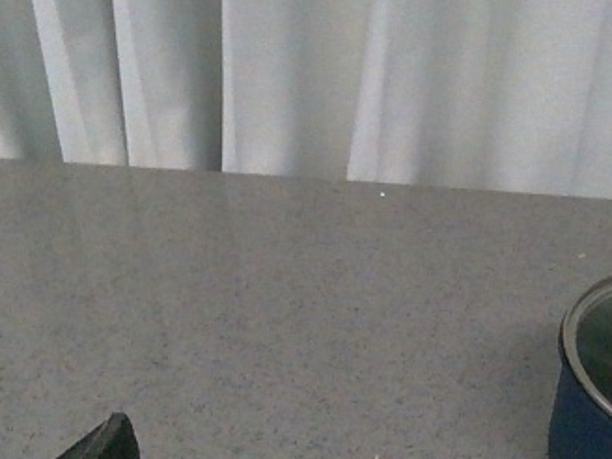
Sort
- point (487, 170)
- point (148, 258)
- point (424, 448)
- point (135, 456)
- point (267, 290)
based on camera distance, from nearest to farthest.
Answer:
point (135, 456), point (424, 448), point (267, 290), point (148, 258), point (487, 170)

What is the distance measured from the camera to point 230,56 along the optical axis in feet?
2.330

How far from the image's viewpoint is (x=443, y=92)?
725 millimetres

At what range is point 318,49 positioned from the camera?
72.1 cm

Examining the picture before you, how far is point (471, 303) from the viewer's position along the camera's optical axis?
0.566 m

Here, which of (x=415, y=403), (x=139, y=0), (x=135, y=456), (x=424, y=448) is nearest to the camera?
(x=135, y=456)

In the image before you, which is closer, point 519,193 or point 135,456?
point 135,456

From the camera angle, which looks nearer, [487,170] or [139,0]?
[139,0]

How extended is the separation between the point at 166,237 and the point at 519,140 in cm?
34.5

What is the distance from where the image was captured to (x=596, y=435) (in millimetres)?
346

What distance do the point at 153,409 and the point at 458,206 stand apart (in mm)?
376

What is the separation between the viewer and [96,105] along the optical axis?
773 mm

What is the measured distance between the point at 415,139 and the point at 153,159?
0.267m

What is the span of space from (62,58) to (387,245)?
0.360 meters

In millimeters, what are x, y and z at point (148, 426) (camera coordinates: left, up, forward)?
(96, -120, 454)

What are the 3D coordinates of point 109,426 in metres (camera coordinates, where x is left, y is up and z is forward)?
(0.025, -0.025, 0.096)

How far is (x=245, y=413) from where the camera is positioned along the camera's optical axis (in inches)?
18.13

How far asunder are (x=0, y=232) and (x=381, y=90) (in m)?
0.369

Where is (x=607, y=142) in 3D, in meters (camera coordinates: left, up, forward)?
(-0.288, 0.083, 0.700)

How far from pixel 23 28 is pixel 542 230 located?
542 mm

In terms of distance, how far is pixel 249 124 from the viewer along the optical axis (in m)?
0.749

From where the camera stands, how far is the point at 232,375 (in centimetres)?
49.4
